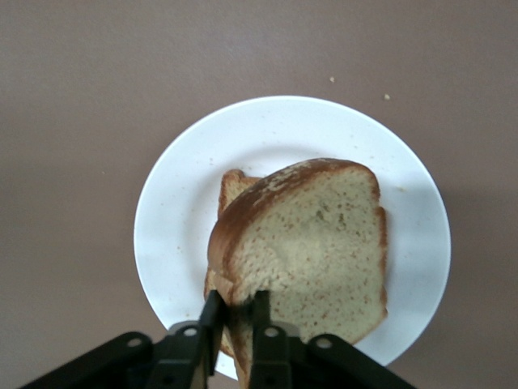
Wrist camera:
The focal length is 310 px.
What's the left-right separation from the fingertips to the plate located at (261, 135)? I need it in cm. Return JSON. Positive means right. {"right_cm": 1.2}
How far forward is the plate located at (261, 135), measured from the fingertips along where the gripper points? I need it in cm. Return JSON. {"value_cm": 6.2}
